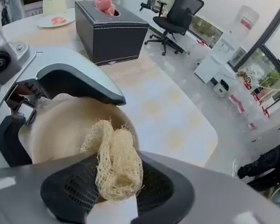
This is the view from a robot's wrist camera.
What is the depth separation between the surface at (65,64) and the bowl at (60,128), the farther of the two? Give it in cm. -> 3.7 centimetres
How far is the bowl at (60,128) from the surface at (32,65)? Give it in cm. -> 8.5 centimetres
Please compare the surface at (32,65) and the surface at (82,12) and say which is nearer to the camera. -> the surface at (32,65)
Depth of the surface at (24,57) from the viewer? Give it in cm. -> 5.7 centimetres
